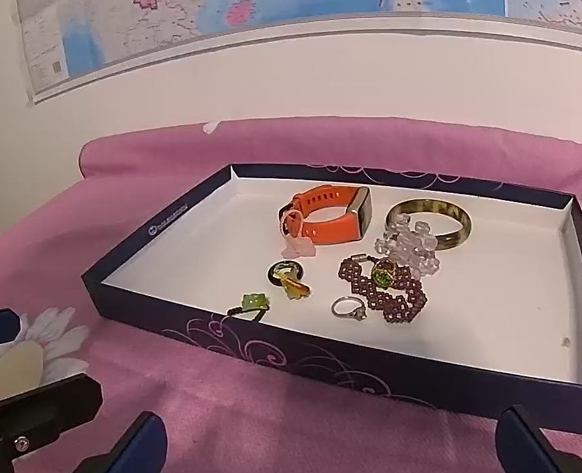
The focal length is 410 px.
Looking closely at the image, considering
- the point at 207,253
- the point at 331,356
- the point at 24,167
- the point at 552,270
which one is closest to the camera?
the point at 331,356

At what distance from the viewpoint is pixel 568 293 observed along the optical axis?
190mm

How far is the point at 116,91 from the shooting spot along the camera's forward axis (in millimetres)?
519

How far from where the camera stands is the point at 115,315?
22.8 centimetres

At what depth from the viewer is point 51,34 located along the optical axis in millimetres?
518

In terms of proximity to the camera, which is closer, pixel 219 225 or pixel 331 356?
pixel 331 356

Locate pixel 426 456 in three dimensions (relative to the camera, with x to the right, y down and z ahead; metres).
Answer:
(0.051, 0.083, 0.133)

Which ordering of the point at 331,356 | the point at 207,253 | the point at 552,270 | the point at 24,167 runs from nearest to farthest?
the point at 331,356 → the point at 552,270 → the point at 207,253 → the point at 24,167

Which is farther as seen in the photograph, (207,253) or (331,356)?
(207,253)

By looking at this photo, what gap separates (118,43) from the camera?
475 mm

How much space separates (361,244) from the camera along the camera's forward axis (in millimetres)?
258

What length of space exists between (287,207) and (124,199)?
23.0 cm

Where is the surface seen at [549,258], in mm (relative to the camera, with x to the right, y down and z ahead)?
(160, 9, 218)

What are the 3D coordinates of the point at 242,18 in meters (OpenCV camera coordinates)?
(-0.056, -0.235, 0.391)

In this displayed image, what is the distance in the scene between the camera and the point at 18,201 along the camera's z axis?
820mm

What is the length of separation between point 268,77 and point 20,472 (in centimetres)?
40.7

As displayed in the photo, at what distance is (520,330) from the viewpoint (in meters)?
0.176

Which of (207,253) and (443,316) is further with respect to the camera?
(207,253)

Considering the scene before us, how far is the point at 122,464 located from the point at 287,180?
0.277 metres

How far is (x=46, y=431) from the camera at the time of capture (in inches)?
4.32

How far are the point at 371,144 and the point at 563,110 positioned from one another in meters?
0.185

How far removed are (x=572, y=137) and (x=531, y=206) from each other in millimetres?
122

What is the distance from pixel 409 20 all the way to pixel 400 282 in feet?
0.829
